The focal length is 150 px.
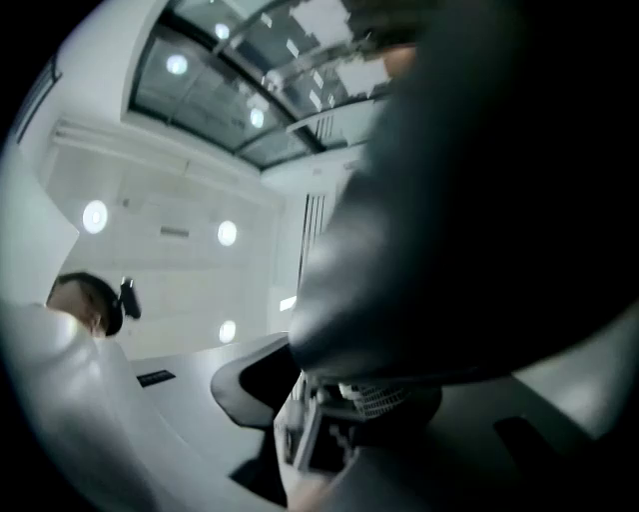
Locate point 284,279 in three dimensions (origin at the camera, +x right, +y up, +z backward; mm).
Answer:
(-1312, -691, -4828)

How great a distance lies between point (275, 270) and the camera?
5.02 m

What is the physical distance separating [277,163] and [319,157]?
4.294 ft

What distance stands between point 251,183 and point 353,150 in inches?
112.55

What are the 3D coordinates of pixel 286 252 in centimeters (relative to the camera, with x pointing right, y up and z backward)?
(-123.6, 19.3, -481.3)

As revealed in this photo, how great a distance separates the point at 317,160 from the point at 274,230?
275.2 centimetres

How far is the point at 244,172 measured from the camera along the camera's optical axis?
3264mm

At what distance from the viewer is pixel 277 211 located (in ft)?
16.27

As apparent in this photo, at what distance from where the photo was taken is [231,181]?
10.484 ft

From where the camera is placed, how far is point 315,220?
4286mm

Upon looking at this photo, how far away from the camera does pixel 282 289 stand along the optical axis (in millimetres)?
4875

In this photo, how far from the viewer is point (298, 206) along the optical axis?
4.63 meters

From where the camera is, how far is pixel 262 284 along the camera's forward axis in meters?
4.88

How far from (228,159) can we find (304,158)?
5.916 feet
